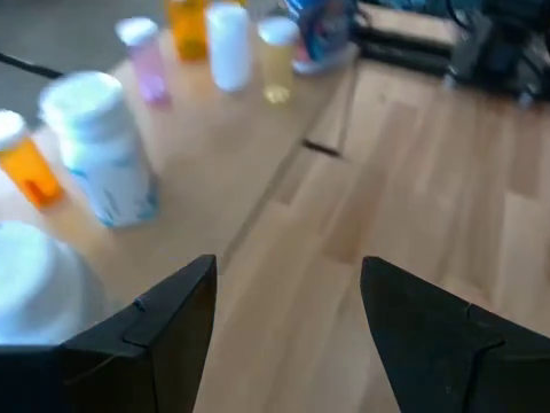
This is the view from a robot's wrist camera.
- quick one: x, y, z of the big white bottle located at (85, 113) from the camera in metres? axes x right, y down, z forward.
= -0.084, -0.046, 0.174
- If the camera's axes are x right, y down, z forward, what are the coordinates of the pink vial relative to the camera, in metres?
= -0.093, -0.133, 0.272
